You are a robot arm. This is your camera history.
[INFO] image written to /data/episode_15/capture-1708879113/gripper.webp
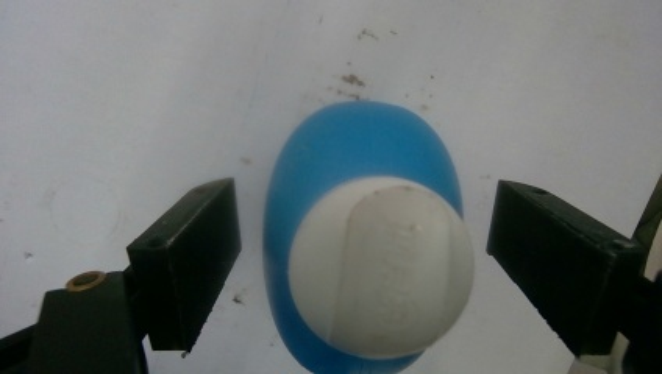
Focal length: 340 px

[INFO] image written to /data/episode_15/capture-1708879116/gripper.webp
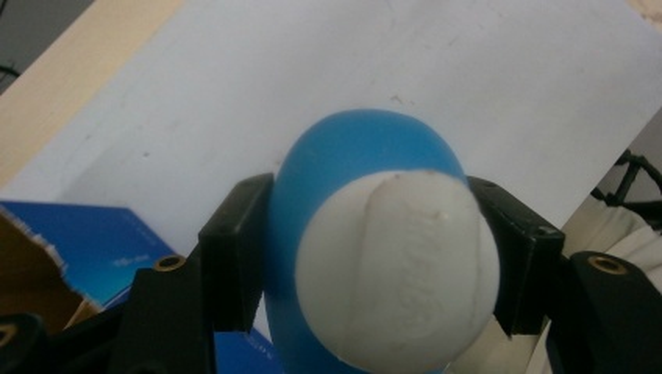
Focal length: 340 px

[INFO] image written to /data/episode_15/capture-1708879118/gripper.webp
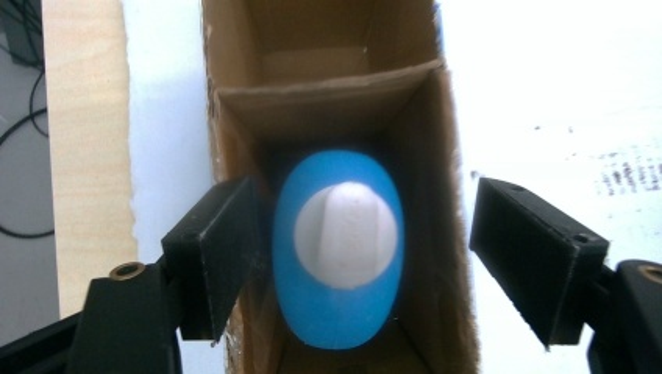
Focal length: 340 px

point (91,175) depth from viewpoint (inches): 12
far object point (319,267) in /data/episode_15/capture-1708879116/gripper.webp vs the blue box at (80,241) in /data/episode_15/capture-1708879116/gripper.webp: blue box at (80,241) in /data/episode_15/capture-1708879116/gripper.webp
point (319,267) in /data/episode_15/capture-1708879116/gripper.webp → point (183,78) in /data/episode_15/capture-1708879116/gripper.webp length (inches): 15
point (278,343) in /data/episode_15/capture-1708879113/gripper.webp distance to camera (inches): 10
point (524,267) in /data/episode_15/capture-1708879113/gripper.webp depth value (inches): 4
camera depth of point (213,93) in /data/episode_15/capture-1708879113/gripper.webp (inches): 9
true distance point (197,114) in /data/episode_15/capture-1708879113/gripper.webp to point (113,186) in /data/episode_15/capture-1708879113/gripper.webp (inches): 3
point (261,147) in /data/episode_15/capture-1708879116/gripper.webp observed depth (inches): 15
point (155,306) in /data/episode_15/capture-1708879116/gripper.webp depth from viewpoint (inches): 2
